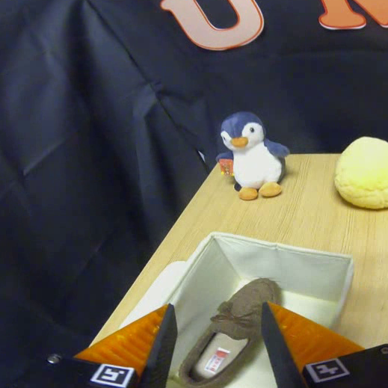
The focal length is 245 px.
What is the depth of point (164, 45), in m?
0.622
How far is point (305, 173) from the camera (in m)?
0.581
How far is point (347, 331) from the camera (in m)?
0.287
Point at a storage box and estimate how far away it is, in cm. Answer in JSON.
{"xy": [311, 273], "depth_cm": 27.6}
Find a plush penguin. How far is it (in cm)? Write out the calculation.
Pixel: (251, 156)
Edge pixels: (220, 153), (285, 159)
Size in the image = sqrt((285 - 220)^2 + (159 - 153)^2) = 65 px
Physical size: about 15.4 cm
Distance = focal length * physical size / size in the image = 245 * 15.4 / 65 = 58.0 cm
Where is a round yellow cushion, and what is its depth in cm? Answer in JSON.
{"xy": [373, 172], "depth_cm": 37.1}
